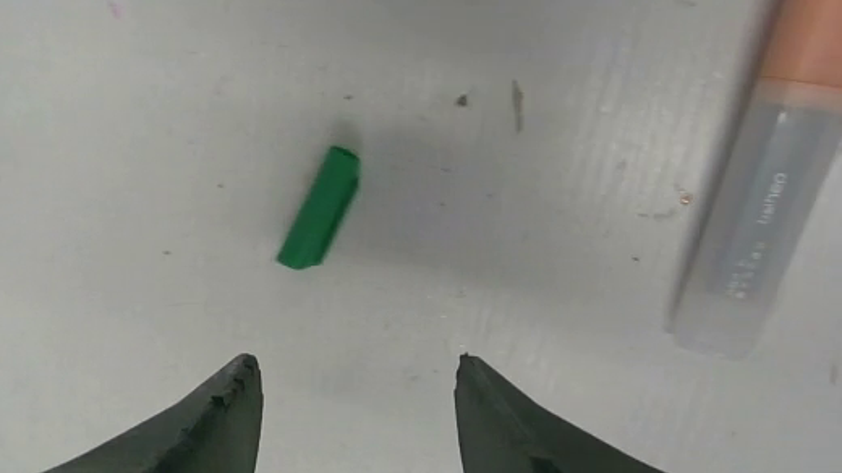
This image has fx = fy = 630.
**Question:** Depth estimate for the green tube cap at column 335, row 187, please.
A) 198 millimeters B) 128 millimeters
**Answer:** A

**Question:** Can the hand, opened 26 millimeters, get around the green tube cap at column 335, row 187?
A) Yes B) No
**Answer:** A

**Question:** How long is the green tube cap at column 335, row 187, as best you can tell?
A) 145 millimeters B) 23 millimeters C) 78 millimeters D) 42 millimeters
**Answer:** D

